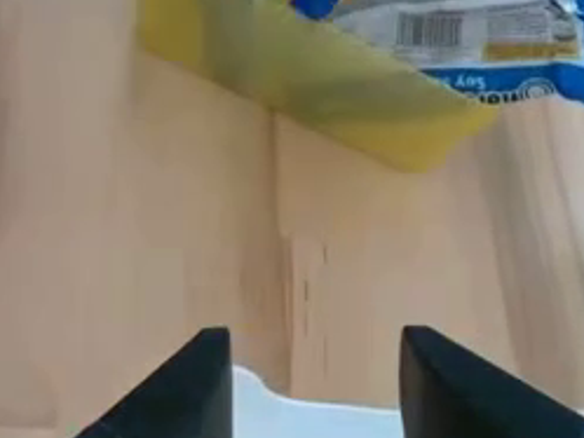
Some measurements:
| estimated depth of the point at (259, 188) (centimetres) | 36 |
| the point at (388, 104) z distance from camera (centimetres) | 35 |
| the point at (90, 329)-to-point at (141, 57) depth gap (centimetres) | 8 |
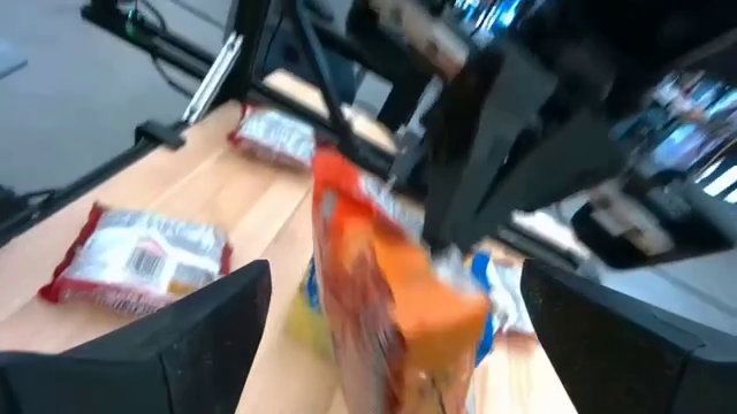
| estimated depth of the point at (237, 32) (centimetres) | 58 |
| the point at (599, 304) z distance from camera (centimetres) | 8 |
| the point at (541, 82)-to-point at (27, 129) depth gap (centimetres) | 124 |
